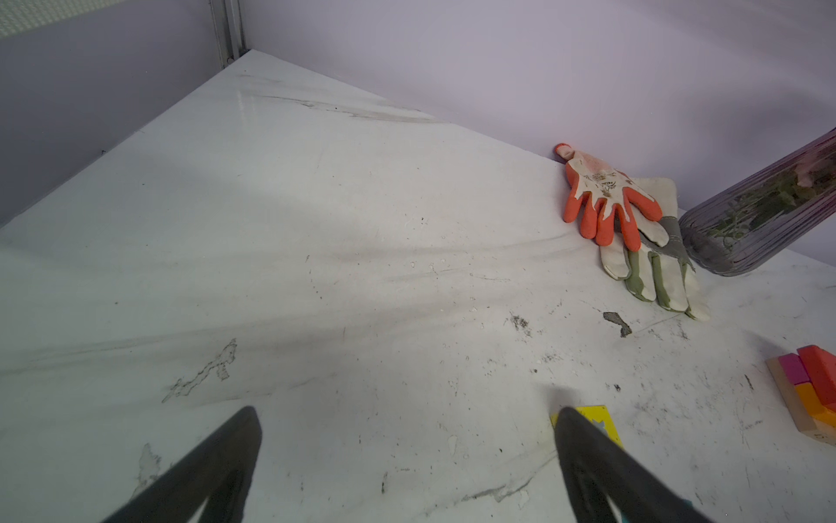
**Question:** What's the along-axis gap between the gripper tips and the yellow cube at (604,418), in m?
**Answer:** 0.078 m

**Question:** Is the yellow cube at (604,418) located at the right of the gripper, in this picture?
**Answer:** Yes

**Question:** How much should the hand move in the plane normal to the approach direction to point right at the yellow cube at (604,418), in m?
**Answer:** Right 0.142 m and down 0.105 m

